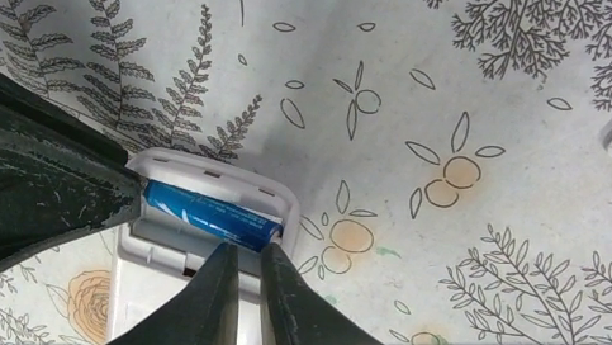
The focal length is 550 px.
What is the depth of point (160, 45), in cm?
15.6
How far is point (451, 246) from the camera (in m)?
0.156
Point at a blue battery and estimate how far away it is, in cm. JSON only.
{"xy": [213, 214], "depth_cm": 15.5}
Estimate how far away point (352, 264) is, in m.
0.168
